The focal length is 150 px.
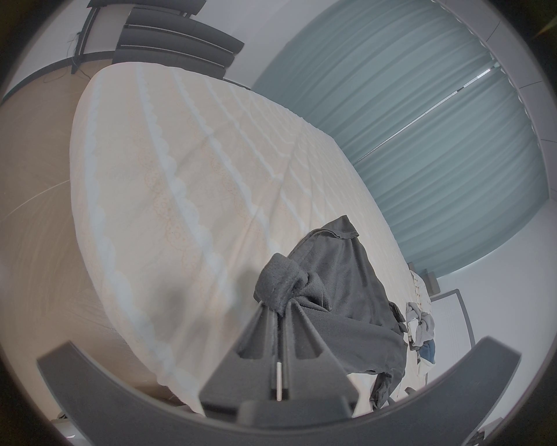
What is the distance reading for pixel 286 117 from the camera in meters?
0.487

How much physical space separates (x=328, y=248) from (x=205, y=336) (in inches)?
8.45

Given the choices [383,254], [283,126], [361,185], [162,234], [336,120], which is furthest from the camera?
[336,120]

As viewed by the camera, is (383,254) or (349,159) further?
(349,159)

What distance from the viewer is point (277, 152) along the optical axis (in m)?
0.292

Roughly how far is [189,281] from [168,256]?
0.084ft

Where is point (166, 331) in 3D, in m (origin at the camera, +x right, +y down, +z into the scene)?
(-0.077, 0.075, 0.074)

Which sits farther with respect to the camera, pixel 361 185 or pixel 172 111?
pixel 361 185

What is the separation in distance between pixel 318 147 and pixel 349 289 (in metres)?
0.553

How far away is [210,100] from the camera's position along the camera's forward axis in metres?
0.227

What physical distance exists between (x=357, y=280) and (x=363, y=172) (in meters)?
1.425

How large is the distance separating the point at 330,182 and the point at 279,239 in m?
0.322

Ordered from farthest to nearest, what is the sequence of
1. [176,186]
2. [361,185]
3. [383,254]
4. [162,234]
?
[361,185] > [383,254] > [176,186] > [162,234]

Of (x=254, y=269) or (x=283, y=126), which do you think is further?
(x=283, y=126)

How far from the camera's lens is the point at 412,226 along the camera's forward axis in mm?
1223

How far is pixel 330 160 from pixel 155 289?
2.191 feet

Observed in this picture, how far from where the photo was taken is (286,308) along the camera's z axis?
0.080 meters

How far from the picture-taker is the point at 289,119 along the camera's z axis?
500mm

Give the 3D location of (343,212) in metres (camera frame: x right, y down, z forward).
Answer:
(0.174, -0.027, 0.378)

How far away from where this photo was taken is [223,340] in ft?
0.312

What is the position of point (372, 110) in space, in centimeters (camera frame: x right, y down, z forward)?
(89.0, -105.7, 106.3)

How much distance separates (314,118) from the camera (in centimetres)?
138.5

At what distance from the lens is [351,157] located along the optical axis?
134.7cm
